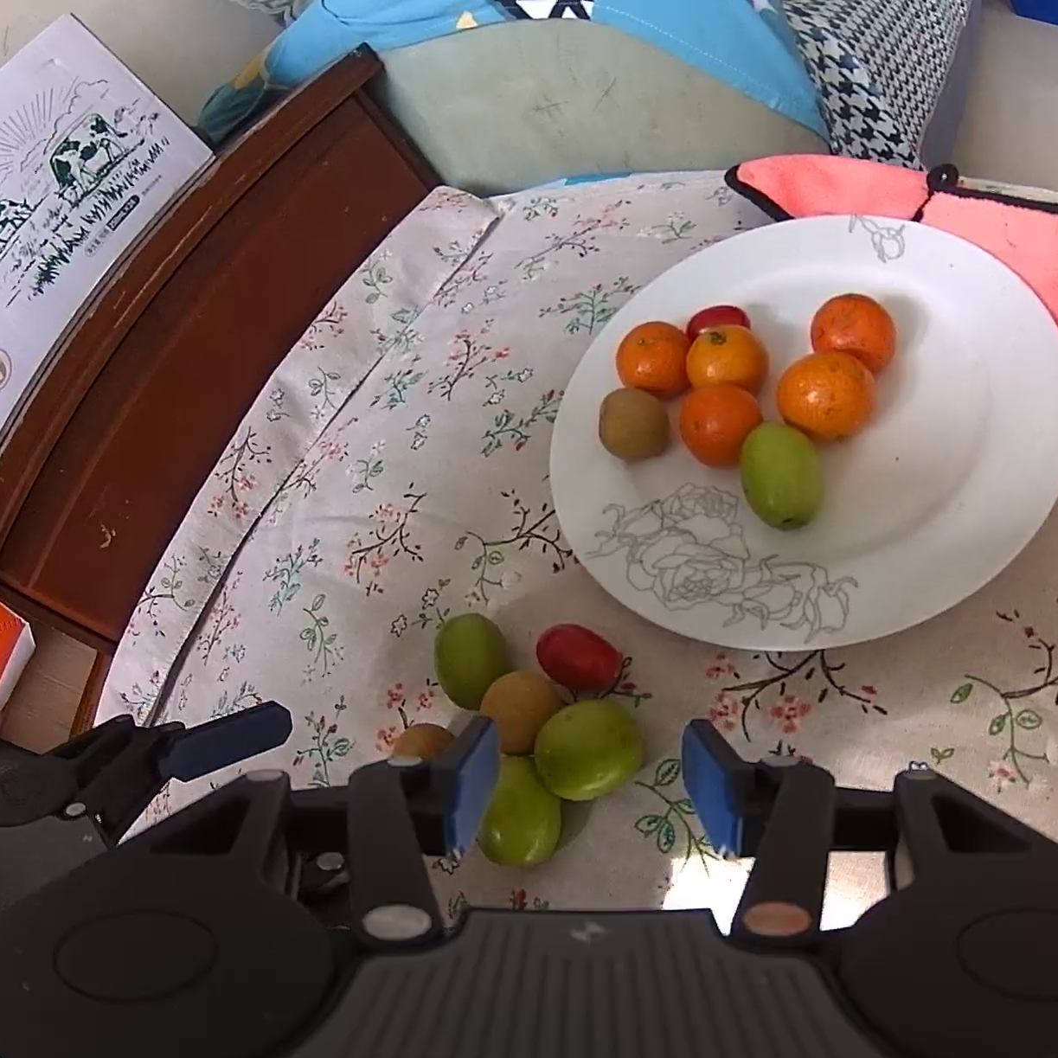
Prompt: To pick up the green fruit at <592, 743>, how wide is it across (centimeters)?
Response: roughly 3.2 cm

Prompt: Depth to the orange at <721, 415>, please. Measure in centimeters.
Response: roughly 20.8 cm

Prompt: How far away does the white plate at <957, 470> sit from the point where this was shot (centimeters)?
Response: roughly 18.0 cm

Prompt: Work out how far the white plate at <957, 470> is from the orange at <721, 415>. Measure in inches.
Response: roughly 3.2 in

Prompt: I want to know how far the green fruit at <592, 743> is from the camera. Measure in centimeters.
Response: roughly 18.1 cm

